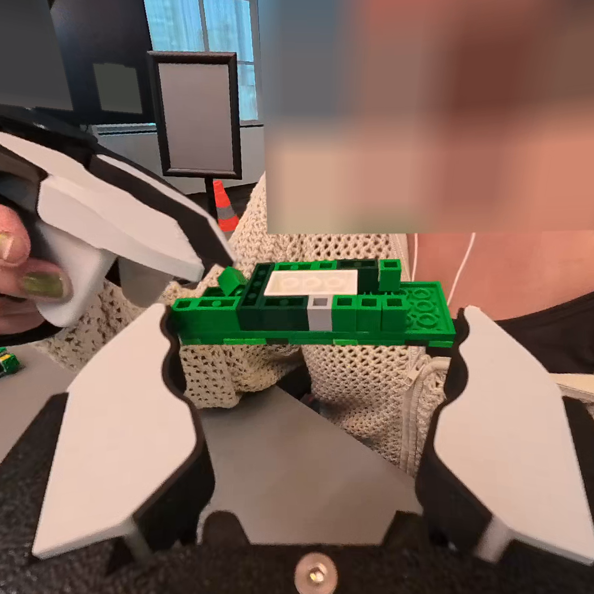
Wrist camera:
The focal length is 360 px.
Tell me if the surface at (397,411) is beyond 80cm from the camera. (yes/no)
No.
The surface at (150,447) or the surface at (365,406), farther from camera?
surface at (365,406)
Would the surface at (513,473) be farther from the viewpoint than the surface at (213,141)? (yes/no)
No.
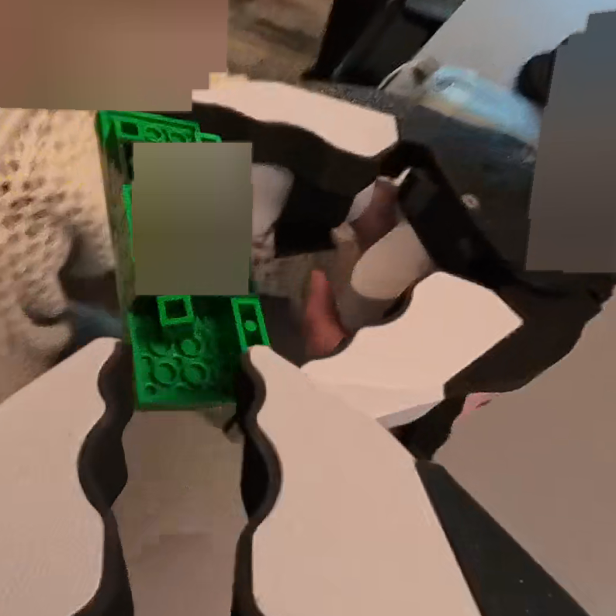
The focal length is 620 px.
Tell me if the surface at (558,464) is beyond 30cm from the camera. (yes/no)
Yes.
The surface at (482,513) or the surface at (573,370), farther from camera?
surface at (573,370)
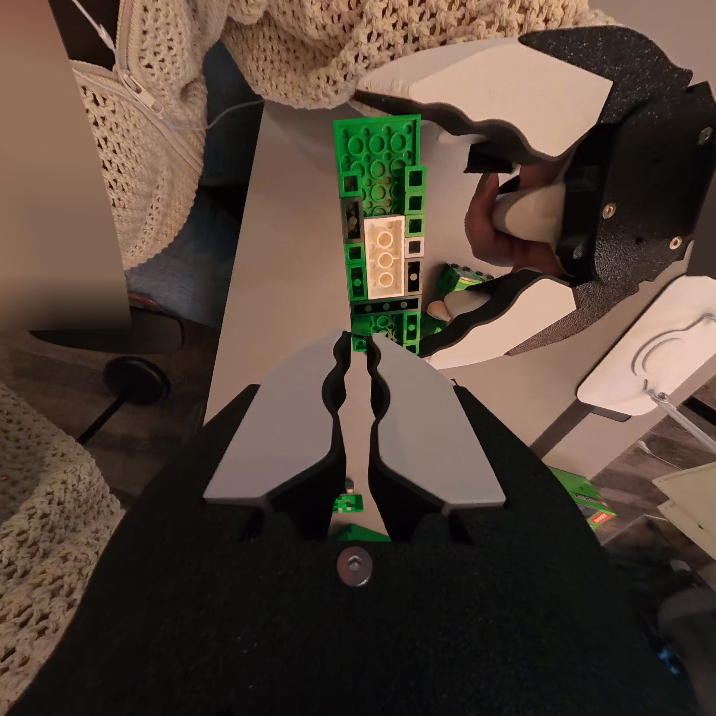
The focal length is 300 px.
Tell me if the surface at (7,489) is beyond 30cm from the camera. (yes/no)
No.
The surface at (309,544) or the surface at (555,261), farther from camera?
surface at (555,261)
